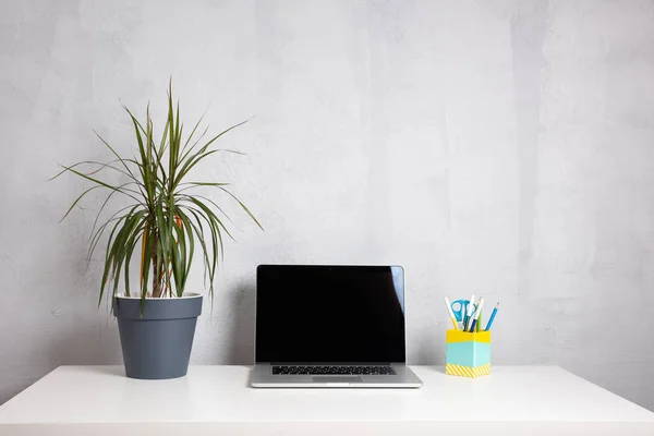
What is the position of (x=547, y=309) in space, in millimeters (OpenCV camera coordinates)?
(641, 264, 1861)

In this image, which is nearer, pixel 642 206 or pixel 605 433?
pixel 605 433

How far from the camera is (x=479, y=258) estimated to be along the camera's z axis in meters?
1.85

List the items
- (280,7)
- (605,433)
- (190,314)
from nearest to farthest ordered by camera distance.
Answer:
(605,433), (190,314), (280,7)

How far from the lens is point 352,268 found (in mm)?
1705

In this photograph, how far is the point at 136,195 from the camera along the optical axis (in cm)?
180

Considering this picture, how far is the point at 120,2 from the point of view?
1803mm

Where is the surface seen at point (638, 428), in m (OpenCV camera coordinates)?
(0.60, 0.41, 1.23)

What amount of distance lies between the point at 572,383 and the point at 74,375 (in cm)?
122

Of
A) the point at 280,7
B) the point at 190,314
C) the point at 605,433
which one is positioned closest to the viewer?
the point at 605,433

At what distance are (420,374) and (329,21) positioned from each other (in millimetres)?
1013

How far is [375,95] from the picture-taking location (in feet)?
6.06

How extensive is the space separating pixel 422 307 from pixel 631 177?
0.73m

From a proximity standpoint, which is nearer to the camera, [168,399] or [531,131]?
[168,399]

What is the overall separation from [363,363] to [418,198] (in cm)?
50

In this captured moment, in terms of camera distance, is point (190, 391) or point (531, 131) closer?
point (190, 391)

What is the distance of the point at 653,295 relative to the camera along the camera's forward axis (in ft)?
6.18

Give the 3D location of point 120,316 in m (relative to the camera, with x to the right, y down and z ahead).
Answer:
(-0.49, 0.24, 1.54)

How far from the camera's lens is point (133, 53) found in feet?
5.91

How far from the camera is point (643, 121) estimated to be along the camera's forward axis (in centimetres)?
189

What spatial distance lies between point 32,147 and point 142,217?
19.6 inches

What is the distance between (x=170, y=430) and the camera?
3.92ft

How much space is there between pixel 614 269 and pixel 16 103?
176 cm
